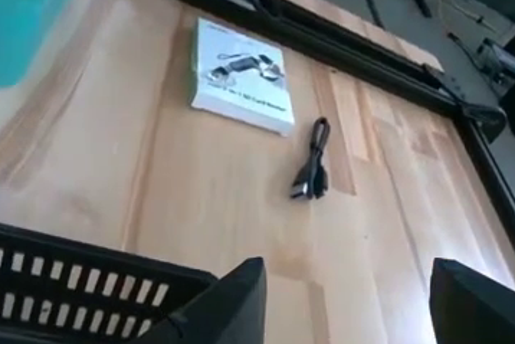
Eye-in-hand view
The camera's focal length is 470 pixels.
lateral correction for the basket located at (x=9, y=313): Left
the basket located at (x=9, y=313) depth value: 0.192 m
Camera frame vertical offset sign from the gripper axis for the basket located at (x=9, y=313): Down
